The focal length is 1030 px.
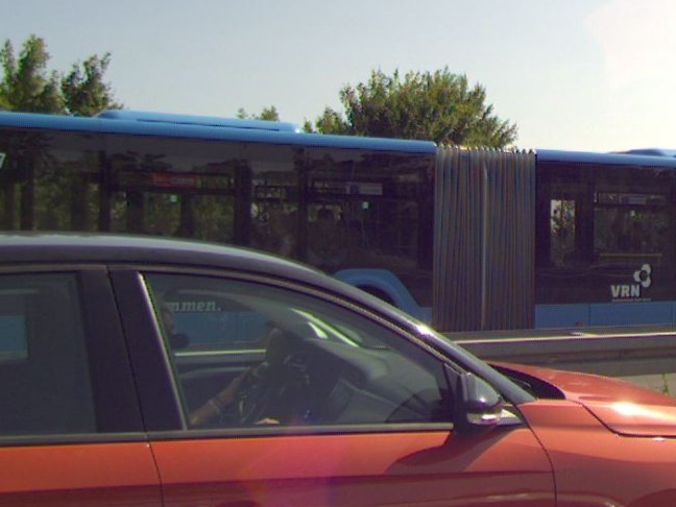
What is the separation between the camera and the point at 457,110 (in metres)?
39.4

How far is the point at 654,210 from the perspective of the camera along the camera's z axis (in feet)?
57.1

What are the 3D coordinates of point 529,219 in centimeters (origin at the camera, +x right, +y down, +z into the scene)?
(274, -46, 1440)

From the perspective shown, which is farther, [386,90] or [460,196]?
[386,90]

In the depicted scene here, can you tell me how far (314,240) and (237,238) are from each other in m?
2.80

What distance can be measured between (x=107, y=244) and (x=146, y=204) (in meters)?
1.07

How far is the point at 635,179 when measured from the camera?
1509 cm

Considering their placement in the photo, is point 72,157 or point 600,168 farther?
point 600,168

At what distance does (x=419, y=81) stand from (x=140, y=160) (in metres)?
28.2

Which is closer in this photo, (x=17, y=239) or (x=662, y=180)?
(x=17, y=239)

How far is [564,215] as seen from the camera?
573 inches

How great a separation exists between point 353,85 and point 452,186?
86.2 feet

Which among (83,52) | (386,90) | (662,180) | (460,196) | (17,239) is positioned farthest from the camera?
(386,90)

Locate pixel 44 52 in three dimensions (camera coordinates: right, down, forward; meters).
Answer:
(-7.37, -4.99, 28.04)

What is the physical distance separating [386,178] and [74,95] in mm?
15431

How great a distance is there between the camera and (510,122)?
43.3m

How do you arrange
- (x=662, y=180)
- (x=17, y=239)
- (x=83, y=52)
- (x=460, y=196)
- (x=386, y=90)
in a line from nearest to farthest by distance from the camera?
1. (x=17, y=239)
2. (x=460, y=196)
3. (x=662, y=180)
4. (x=83, y=52)
5. (x=386, y=90)

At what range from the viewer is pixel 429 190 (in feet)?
53.9

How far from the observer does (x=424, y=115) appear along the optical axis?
38.7m

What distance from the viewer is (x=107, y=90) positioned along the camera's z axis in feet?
97.7

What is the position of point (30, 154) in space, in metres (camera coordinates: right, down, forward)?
(-3.34, -1.08, 12.20)

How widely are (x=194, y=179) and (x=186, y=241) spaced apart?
8.04 feet

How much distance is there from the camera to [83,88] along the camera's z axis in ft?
94.1
